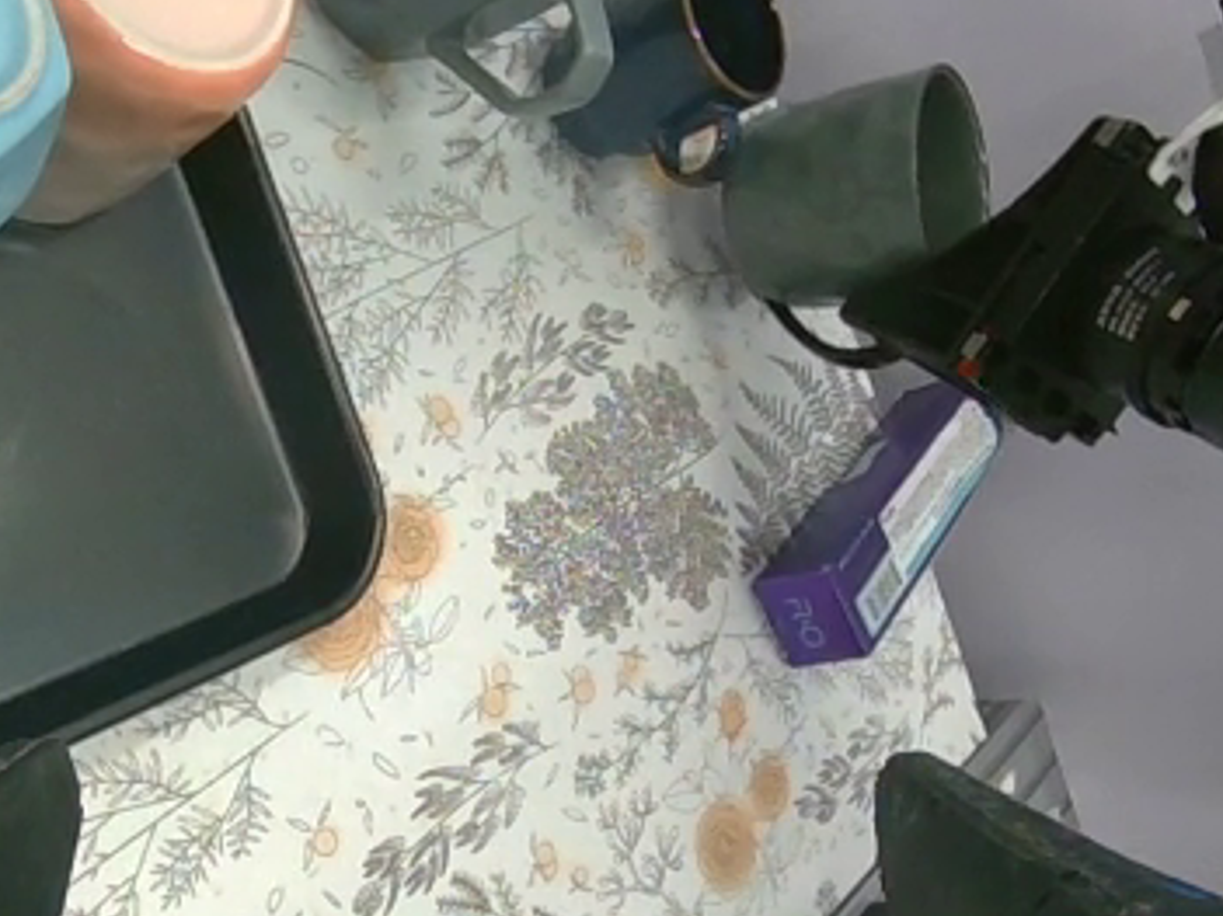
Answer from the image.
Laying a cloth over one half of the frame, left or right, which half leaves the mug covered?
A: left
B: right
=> B
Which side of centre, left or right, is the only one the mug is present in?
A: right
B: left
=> A
